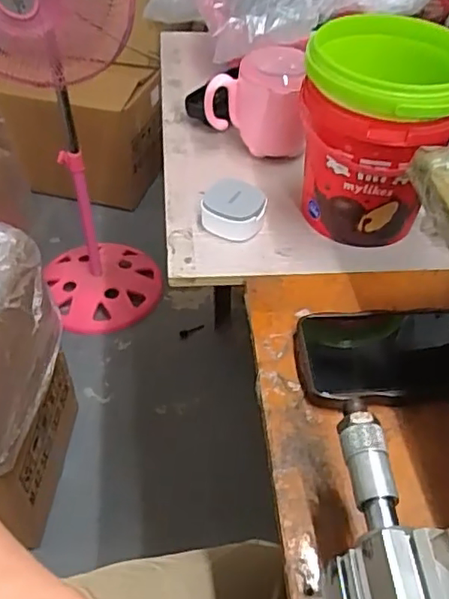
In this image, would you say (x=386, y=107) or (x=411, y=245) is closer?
(x=386, y=107)

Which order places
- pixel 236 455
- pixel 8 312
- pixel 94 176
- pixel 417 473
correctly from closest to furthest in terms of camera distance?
pixel 417 473 → pixel 8 312 → pixel 236 455 → pixel 94 176

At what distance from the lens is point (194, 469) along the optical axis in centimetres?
116.2

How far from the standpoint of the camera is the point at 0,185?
4.211 ft

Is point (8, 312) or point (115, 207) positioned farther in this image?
point (115, 207)

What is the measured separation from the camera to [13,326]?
0.830m

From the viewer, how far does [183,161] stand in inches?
24.50

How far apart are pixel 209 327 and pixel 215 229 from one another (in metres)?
0.861

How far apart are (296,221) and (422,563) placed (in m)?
0.368

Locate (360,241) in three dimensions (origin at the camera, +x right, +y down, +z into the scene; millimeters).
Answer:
(122, -52, 527)

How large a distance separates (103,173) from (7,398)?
1.002m

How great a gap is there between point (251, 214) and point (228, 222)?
21 mm

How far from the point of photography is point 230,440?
1.171 metres

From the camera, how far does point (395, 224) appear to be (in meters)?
0.516

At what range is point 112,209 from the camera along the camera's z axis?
174.8cm

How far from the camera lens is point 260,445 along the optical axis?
1.156m

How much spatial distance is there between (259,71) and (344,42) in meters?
0.089

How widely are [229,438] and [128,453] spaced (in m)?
0.210

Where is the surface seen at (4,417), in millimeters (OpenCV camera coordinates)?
(-301, 162, 815)

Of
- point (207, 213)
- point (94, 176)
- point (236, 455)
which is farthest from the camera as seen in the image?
point (94, 176)

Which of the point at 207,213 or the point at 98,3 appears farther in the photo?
the point at 98,3

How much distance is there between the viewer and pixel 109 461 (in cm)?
119.6

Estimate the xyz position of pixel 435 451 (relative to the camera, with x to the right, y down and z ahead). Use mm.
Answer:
(143, 103, 392)
